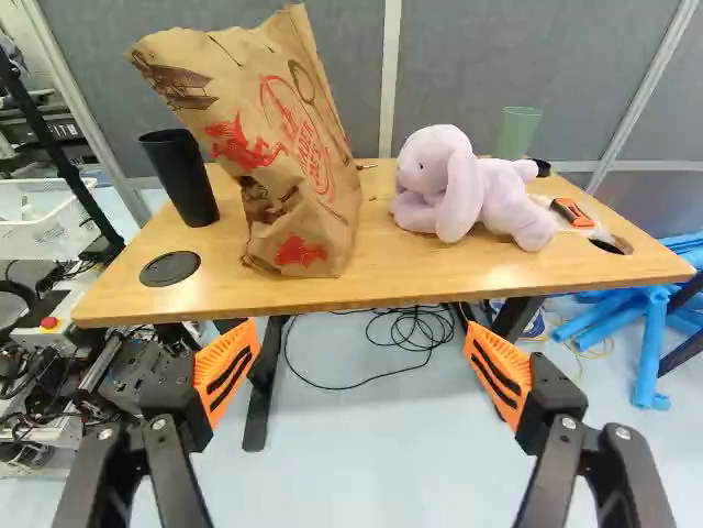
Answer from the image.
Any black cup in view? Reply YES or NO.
YES

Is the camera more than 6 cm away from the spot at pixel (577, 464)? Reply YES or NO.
YES

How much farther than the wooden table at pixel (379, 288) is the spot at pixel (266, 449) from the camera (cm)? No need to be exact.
45 cm

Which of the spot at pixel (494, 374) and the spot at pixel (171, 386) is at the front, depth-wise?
The spot at pixel (171, 386)

